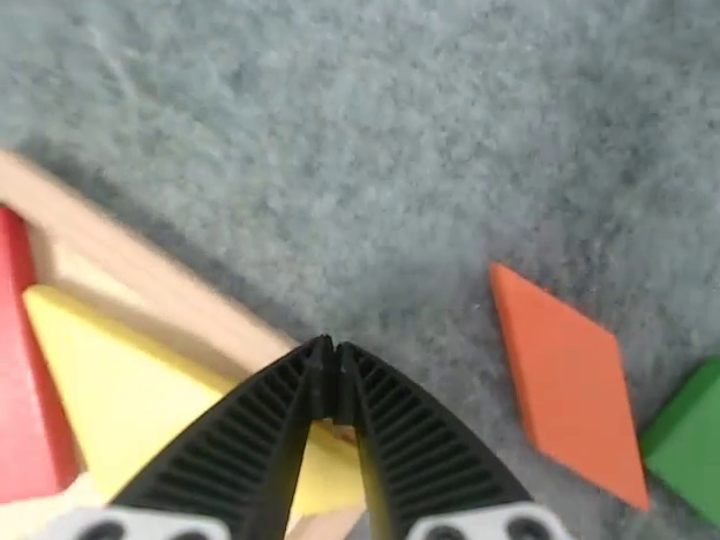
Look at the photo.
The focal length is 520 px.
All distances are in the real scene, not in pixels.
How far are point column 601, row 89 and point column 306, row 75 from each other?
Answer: Just about 7.7 cm.
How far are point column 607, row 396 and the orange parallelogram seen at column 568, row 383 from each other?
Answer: Just about 1.1 cm.
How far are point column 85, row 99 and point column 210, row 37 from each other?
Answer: Just about 3.5 cm.
